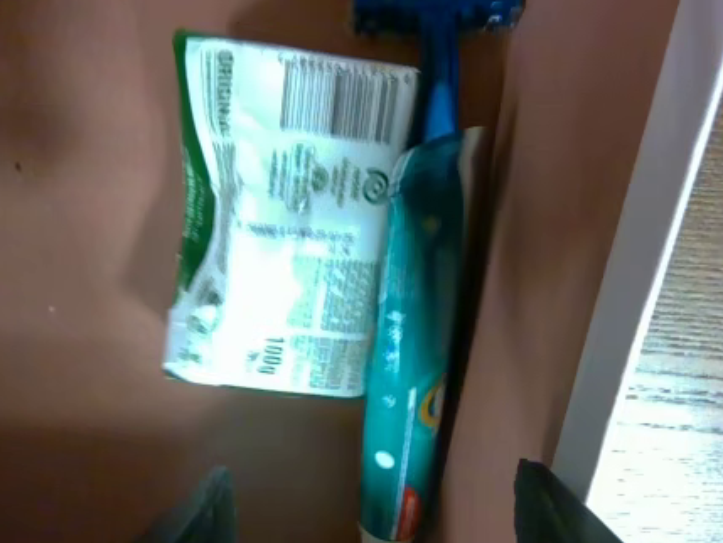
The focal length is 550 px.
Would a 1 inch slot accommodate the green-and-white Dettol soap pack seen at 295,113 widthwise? no
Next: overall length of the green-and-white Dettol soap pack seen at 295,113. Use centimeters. 8.1 centimeters, roughly.
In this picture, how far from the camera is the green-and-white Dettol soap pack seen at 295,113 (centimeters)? The green-and-white Dettol soap pack seen at 295,113 sits about 12.2 centimeters away.
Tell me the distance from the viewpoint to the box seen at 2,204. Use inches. It's 6.1 inches away.
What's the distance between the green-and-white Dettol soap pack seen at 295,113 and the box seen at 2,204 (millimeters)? Around 95 millimeters.
